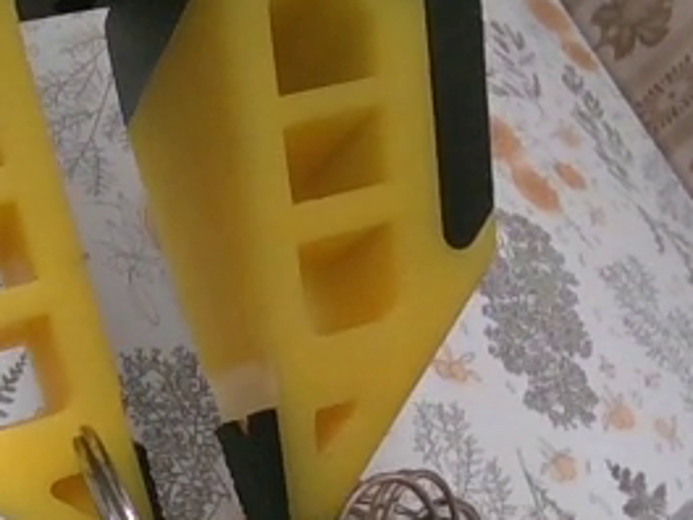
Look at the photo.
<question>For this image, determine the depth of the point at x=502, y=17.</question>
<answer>70.6 cm</answer>
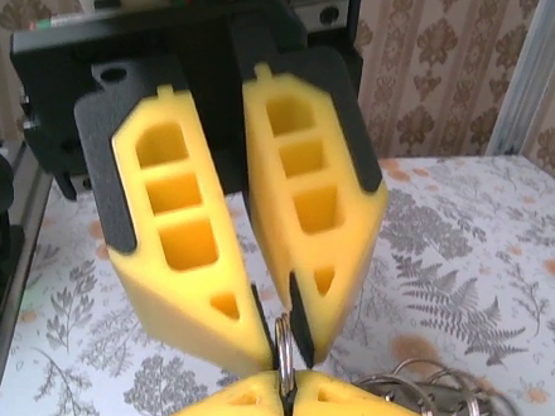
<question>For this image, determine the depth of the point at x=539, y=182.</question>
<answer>72.2 cm</answer>
